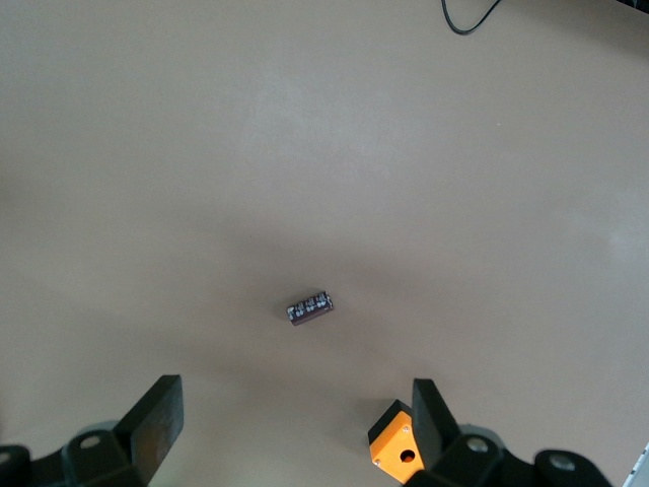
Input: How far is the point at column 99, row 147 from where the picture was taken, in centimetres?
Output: 53.8
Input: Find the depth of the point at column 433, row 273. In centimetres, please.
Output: 57.3
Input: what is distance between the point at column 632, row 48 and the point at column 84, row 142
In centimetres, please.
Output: 75.3
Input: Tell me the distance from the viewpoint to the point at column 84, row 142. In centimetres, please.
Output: 53.7
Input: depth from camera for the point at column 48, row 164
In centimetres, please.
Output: 54.2
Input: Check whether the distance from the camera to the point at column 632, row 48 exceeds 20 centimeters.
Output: yes
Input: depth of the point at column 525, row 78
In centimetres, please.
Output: 52.7
